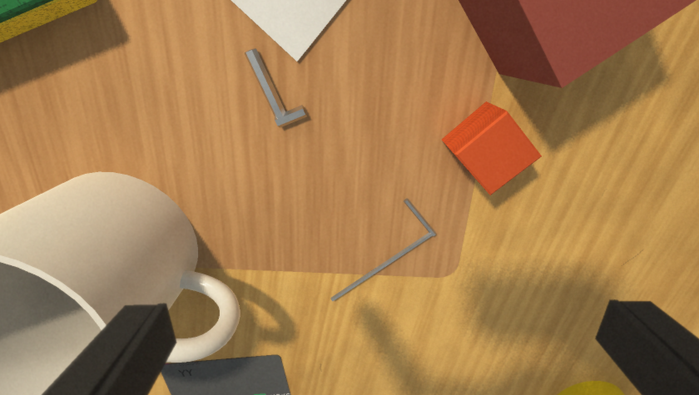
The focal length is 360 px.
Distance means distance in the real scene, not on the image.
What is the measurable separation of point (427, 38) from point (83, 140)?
18.0cm

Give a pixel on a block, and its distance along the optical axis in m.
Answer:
(491, 146), 0.158 m

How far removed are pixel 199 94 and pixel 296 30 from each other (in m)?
0.057

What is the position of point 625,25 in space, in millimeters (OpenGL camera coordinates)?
(86, 54, -113)

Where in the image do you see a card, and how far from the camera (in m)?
(228, 377), 0.254 m

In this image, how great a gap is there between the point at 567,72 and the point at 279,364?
236 millimetres

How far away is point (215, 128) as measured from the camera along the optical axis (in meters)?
0.184

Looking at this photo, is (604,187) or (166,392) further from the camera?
(166,392)

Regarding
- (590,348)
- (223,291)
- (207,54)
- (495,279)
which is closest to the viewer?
(207,54)

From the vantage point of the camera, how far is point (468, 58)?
0.170 metres

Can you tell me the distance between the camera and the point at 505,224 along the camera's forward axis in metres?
0.205

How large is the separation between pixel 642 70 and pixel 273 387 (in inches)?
11.38

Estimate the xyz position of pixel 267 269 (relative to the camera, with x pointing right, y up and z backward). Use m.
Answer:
(-0.050, -0.044, -0.218)

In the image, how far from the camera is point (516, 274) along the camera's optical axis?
0.218 meters

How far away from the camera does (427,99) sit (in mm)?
177

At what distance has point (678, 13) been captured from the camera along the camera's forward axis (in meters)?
0.162

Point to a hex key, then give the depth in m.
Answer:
(396, 255), 0.211 m

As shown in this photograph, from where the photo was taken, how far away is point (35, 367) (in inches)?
6.79

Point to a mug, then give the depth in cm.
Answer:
(99, 266), 14.2 cm

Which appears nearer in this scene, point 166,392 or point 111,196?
point 111,196

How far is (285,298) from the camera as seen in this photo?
22.7 centimetres
